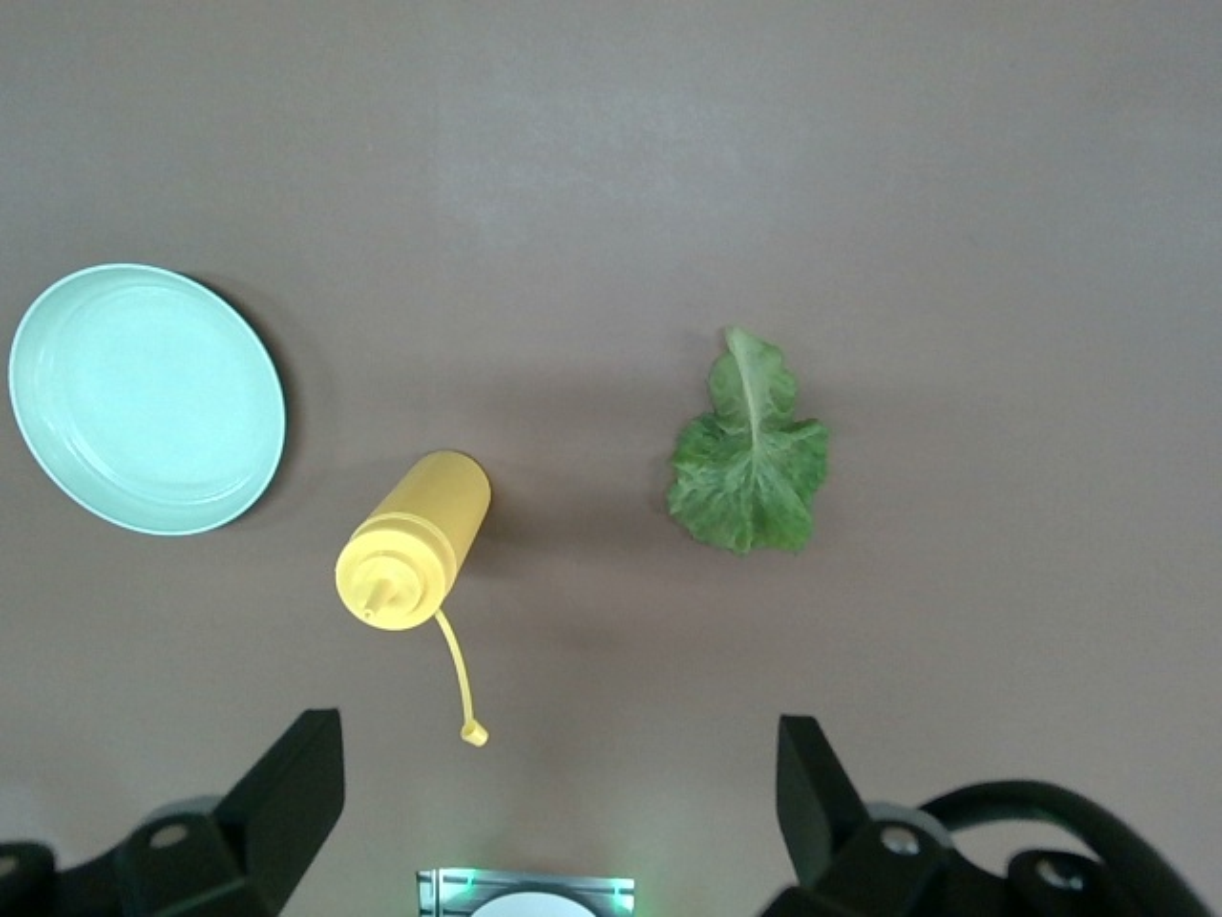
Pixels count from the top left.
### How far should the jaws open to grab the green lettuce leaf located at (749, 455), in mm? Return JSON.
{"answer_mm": 108}

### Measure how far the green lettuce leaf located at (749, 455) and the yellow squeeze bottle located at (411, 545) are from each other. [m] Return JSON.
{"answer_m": 0.251}

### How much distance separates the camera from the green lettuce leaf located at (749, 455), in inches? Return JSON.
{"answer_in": 21.0}

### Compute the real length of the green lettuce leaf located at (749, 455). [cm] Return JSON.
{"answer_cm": 15.4}

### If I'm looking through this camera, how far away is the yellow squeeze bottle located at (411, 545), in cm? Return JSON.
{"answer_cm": 40.1}

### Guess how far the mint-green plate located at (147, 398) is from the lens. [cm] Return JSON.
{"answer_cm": 54.7}

